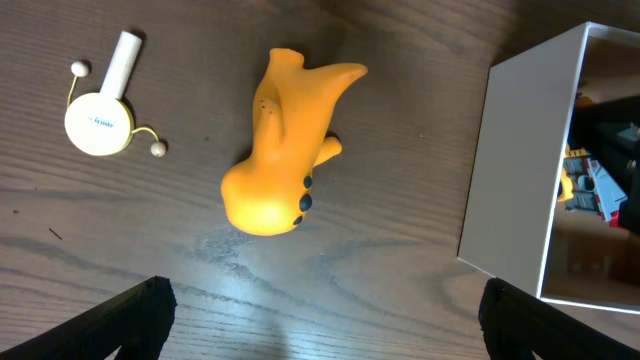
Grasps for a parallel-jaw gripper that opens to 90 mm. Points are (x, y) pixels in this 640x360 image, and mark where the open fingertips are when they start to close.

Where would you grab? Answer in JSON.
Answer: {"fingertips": [[44, 107], [160, 120]]}

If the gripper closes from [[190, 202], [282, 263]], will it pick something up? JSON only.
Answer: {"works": false, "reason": "slips"}

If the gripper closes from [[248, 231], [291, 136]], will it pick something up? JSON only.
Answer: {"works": false, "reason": "finger_hits_object"}

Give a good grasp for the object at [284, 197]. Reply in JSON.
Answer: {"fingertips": [[241, 135], [325, 170]]}

